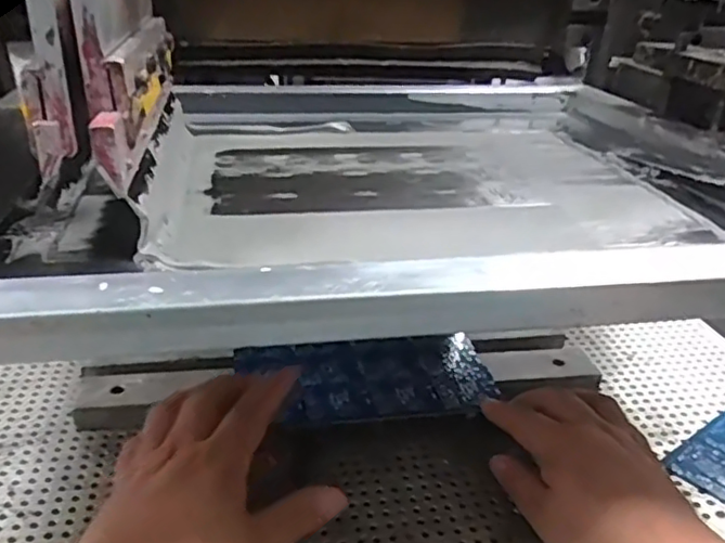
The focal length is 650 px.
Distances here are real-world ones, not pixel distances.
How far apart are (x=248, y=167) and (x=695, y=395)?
392mm

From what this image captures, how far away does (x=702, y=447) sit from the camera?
0.46 m

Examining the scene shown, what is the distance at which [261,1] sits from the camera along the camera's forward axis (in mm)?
627

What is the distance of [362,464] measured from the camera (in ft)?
1.40

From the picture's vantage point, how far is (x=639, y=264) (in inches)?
11.00

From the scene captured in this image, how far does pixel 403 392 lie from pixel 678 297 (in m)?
0.24

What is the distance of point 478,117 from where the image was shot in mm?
607

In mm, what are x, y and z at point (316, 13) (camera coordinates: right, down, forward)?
(-43, -233, 640)

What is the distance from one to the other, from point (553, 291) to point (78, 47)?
0.21 m

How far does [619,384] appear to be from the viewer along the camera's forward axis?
20.90 inches

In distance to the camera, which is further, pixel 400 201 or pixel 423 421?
pixel 423 421

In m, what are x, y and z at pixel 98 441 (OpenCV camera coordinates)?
(-0.185, 0.121, 0.440)

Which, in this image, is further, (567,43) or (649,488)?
(567,43)

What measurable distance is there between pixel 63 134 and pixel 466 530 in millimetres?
301

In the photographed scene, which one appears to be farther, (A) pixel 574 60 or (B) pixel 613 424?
(A) pixel 574 60

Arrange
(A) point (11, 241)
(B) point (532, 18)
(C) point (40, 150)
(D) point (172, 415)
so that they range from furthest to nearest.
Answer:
(B) point (532, 18)
(D) point (172, 415)
(A) point (11, 241)
(C) point (40, 150)

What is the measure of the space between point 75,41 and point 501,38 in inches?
18.95

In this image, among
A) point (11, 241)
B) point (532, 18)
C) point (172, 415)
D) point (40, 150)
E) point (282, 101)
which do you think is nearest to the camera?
point (40, 150)

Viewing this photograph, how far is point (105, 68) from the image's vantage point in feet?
0.93

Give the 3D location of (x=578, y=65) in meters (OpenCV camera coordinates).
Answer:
(0.212, -0.196, 0.677)

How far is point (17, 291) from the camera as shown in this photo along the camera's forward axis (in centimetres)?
23.2

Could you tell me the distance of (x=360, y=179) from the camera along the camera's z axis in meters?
0.43

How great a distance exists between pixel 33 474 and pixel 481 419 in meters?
0.30
